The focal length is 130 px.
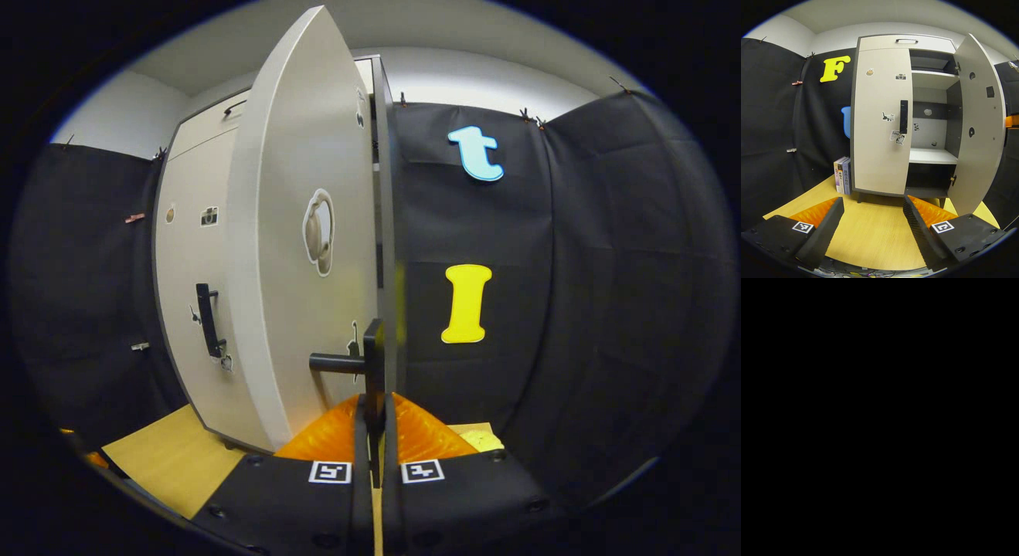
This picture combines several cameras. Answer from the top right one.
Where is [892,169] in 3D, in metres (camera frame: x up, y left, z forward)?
(-0.158, -0.060, 0.541)

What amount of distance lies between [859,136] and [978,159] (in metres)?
0.494

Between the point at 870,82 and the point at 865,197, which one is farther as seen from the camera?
the point at 865,197

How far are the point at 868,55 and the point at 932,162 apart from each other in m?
0.656

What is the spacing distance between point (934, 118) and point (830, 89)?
877 millimetres

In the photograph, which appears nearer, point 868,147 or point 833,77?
point 868,147

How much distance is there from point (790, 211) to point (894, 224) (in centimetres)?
56.5

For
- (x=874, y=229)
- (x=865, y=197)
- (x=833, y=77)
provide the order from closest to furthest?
(x=874, y=229) → (x=865, y=197) → (x=833, y=77)

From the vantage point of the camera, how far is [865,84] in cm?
50.2

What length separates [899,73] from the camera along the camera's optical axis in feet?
1.523

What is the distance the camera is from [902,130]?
1.541 feet

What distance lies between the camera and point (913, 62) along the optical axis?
24.23 inches

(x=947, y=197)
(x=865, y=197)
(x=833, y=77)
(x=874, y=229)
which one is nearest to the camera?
(x=874, y=229)

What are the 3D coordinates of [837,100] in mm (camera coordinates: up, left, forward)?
(370, 353, 950)

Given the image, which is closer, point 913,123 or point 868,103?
point 868,103

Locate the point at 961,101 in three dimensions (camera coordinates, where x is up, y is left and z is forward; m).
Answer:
(0.202, -0.391, 0.473)

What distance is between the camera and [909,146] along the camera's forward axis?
19.96 inches

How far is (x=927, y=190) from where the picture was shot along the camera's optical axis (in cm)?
56.2

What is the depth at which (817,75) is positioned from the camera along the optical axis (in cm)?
90.9

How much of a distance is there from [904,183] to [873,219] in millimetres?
263

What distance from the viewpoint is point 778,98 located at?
2.353 ft

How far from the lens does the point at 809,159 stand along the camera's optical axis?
3.418 feet

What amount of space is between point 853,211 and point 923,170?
1.714 ft
